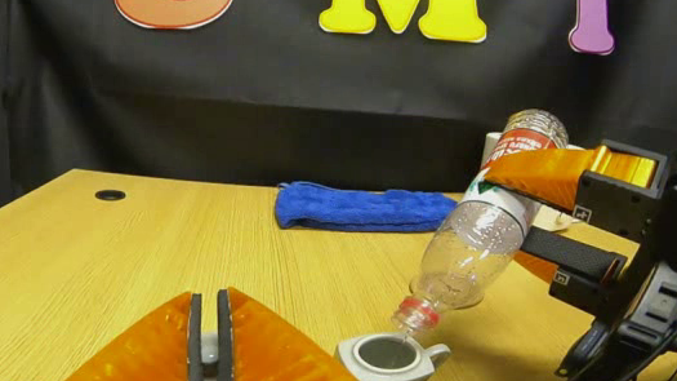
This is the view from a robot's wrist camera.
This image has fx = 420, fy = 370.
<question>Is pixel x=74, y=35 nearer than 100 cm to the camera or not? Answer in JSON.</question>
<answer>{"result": true}</answer>
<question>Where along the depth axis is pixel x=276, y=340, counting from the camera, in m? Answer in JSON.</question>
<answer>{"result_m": 0.120}</answer>
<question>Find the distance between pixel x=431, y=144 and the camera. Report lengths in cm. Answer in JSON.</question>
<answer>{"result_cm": 82.3}</answer>
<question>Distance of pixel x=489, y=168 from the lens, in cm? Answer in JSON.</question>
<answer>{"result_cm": 27.7}</answer>
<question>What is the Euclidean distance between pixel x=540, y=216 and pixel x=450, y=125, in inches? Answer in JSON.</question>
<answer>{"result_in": 11.4}</answer>
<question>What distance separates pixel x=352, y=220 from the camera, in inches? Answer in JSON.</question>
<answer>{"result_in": 24.9}</answer>
